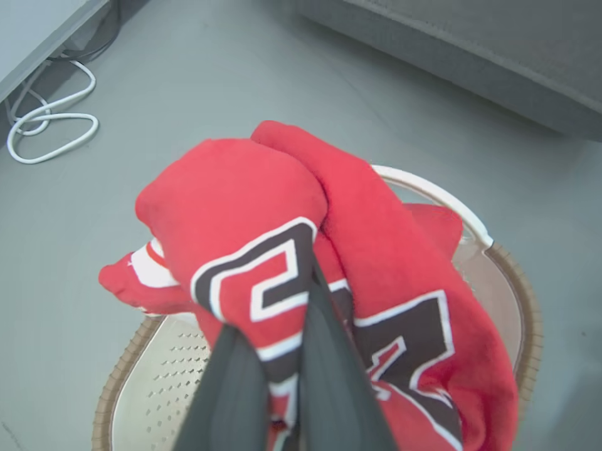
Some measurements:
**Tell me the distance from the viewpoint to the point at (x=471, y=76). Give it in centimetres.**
~35.7 cm.

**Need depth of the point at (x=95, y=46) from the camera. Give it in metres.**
~0.513 m.

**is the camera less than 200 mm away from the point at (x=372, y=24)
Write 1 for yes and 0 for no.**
0

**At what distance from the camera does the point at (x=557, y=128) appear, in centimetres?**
~35.0 cm.

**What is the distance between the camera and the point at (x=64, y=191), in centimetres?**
~43.3 cm.

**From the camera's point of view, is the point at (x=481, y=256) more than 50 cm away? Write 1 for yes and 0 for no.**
0

